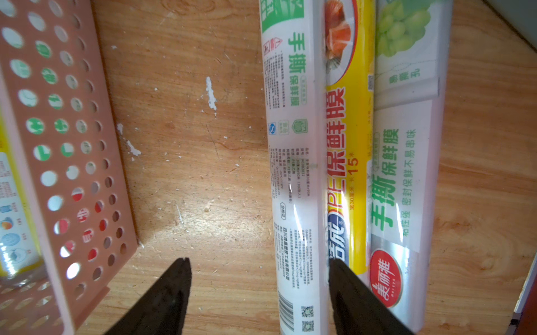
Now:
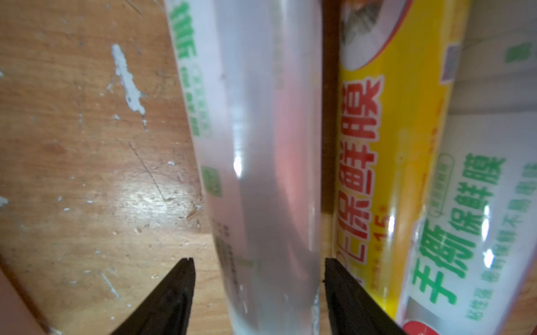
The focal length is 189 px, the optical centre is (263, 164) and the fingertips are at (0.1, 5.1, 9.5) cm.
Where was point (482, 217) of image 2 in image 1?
[395, 163]
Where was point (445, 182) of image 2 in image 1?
[377, 148]
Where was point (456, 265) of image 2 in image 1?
[388, 198]
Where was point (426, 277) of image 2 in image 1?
[377, 213]
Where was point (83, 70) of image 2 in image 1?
[191, 88]
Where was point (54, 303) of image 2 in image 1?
[146, 222]
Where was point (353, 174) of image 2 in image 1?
[334, 138]
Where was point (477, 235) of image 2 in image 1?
[395, 175]
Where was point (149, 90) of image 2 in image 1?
[220, 98]
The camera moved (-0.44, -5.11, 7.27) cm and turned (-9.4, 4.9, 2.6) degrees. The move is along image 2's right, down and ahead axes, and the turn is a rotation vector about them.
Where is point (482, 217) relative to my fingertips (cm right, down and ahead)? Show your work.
Same point in image 1: (395, 163)
Lens distortion: small
Without the rotation = (395, 163) rotated by (9.4, -4.9, -2.6) degrees = (373, 127)
Shift in x = 373 - 482 = -109 px
Pixels from centre = 373 - 263 = 110 px
Depth = (focal length * move right - pixels from centre * move ahead) / shift = (189 * (-0.44) - 110 * 7.27) / (-109) = (-83.16 - 799.7) / (-109) = -882.86 / (-109) = 8.1 cm
Right of the camera: about 9.4 cm
Down from the camera: about 2.1 cm
From the fingertips = (right, down, depth) - fingertips = (9.4, 2.1, 8.1) - (0.1, 5.1, 9.5) = (9.3, -3.0, -1.4) cm
Would closing now pinch that exact spot? no
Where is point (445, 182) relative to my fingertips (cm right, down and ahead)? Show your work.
Same point in image 1: (377, 148)
Lens distortion: small
Without the rotation = (377, 148) rotated by (9.4, -4.9, -2.6) degrees = (357, 113)
Shift in x = 357 - 445 = -88 px
Pixels from centre = 357 - 263 = 94 px
Depth = (focal length * move right - pixels from centre * move ahead) / shift = (189 * (-0.44) - 94 * 7.27) / (-88) = (-83.16 - 683.38) / (-88) = -766.54 / (-88) = 8.7 cm
Right of the camera = (x - centre x) * depth / focal length = (445 - 263) * 8.7 / 189 = 8.4 cm
Down from the camera = (y - centre y) * depth / focal length = (182 - 164) * 8.7 / 189 = 0.8 cm
From the fingertips = (right, down, depth) - fingertips = (8.4, 0.8, 8.7) - (0.1, 5.1, 9.5) = (8.3, -4.3, -0.8) cm
Would closing now pinch that exact spot? no
